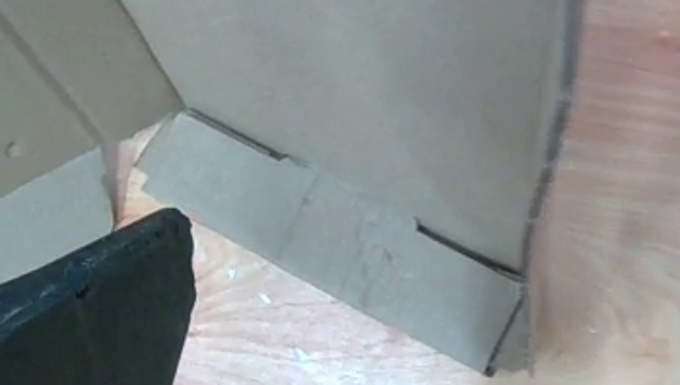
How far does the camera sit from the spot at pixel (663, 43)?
It's 238 mm away.
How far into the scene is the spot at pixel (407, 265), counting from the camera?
I'd estimate 257 mm.
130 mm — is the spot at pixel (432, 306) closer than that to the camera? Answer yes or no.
No.
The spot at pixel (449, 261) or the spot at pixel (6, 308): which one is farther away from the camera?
The spot at pixel (449, 261) is the farther one.
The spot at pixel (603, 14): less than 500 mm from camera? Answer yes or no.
Yes.
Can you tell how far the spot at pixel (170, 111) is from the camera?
Somewhere near 291 mm.
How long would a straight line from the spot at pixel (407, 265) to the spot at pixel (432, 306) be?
The distance is about 15 mm.
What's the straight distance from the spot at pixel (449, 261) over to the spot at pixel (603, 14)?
Around 89 mm.
